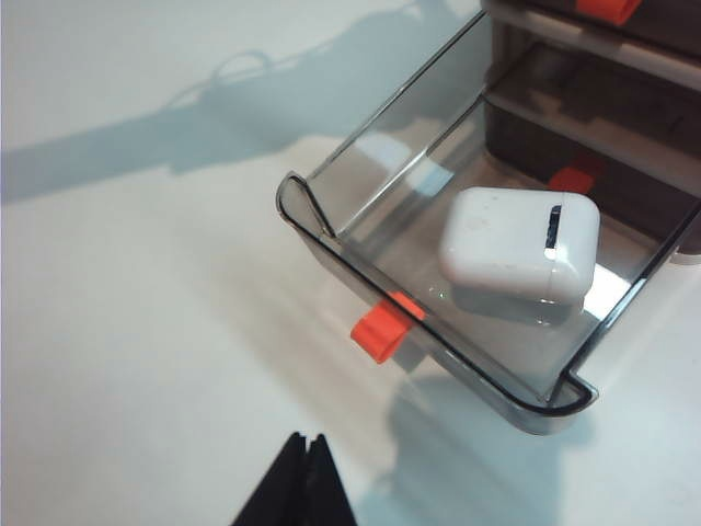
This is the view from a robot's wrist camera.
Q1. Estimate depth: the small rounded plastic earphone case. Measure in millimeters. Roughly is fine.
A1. 178 mm

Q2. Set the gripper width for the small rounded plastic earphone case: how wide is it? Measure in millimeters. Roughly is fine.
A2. 55 mm

